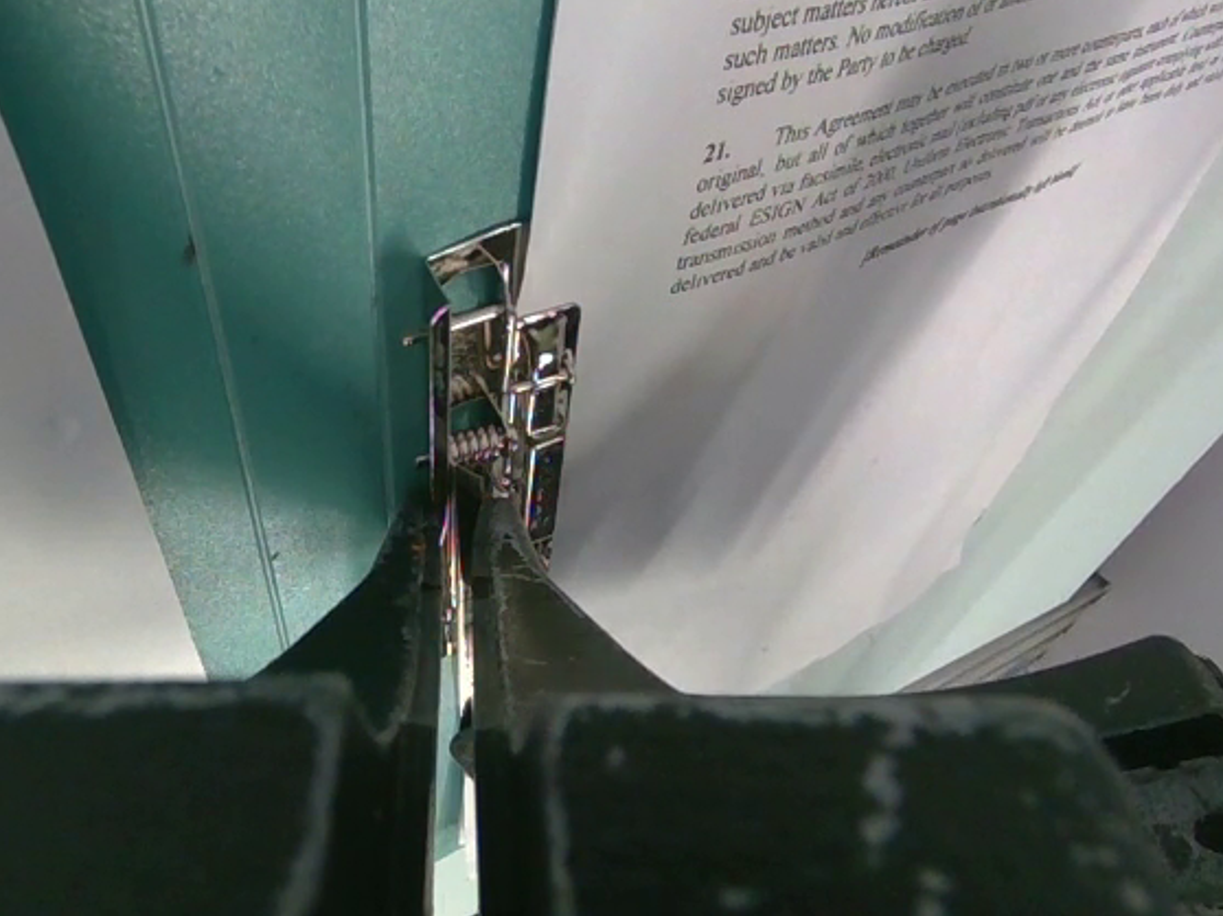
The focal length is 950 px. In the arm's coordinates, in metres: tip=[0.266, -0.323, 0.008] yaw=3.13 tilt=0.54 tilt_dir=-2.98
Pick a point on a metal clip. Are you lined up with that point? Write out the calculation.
Metal clip: pixel (500, 362)
Where the gripper would land: (461, 516)
Offset right in the image ≈ 0.006 m
Offset up in the image ≈ 0.032 m
Image right, in the arm's axes = (cos(yaw), sin(yaw)) = (cos(3.13), sin(3.13)) = (-1.000, 0.012)
Image up, in the arm's axes = (-sin(yaw), cos(yaw)) = (-0.012, -1.000)
Move = offset right · image right + offset up · image up = 0.006 · (-1.000, 0.012) + 0.032 · (-0.012, -1.000) = (-0.006, -0.032) m
Target = tip + move = (0.266, -0.323) + (-0.006, -0.032) = (0.260, -0.355) m
Distance to move = √((-0.006)² + (-0.032)²) = 0.033 m
Lined up (within 0.02 m)? 0.033 ≥ 0.02, so no
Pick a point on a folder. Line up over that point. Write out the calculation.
Folder: pixel (237, 198)
Where the gripper would land: (461, 516)
Offset right in the image ≈ -0.026 m
Offset up in the image ≈ 0.069 m
Image right, in the arm's axes = (cos(yaw), sin(yaw)) = (cos(3.13), sin(3.13)) = (-1.000, 0.012)
Image up, in the arm's axes = (-sin(yaw), cos(yaw)) = (-0.012, -1.000)
Move = offset right · image right + offset up · image up = -0.026 · (-1.000, 0.012) + 0.069 · (-0.012, -1.000) = (0.025, -0.069) m
Target = tip + move = (0.266, -0.323) + (0.025, -0.069) = (0.291, -0.392) m
Distance to move = √(0.025² + (-0.069)²) = 0.073 m
Lined up before moving (within 0.02 m)? 0.073 ≥ 0.02, so no
